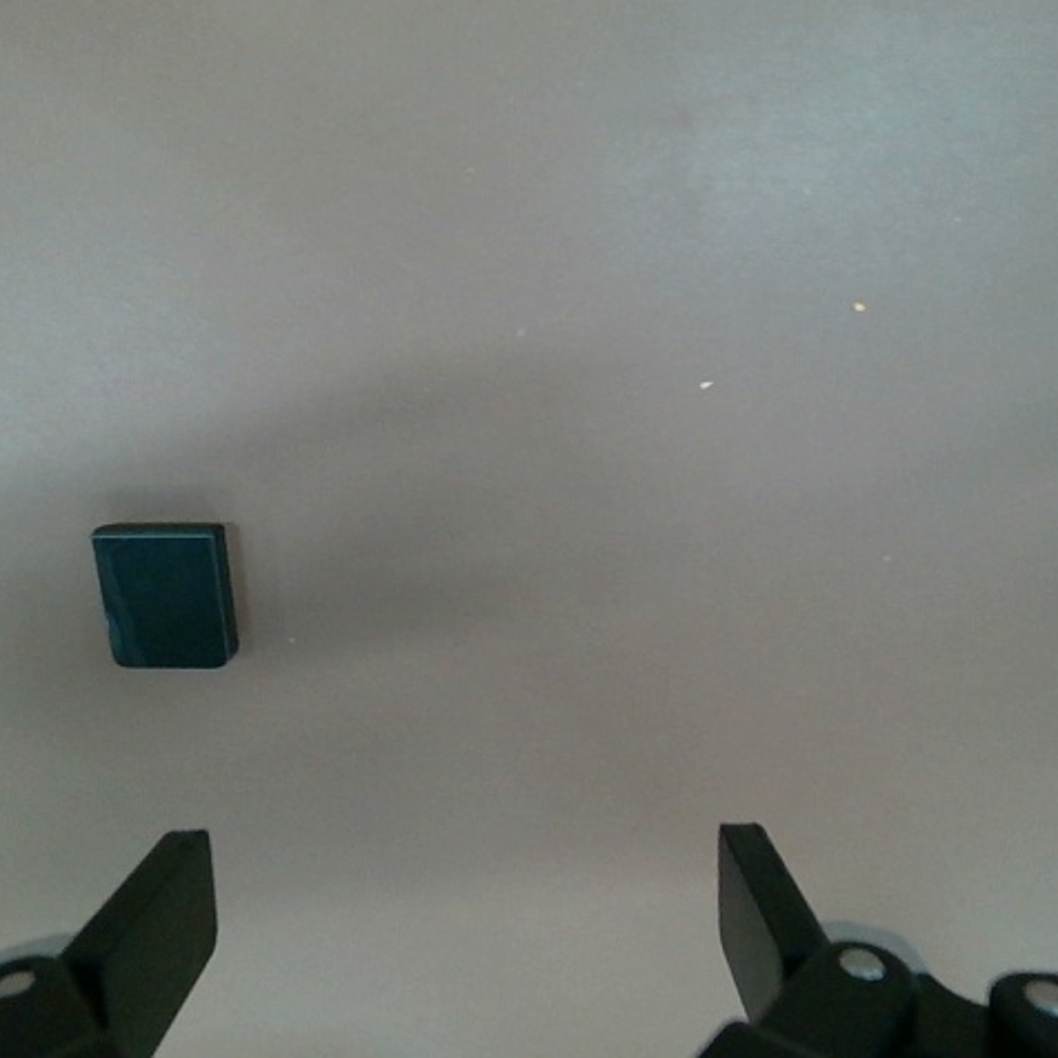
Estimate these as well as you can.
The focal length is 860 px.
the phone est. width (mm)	75
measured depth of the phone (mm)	483
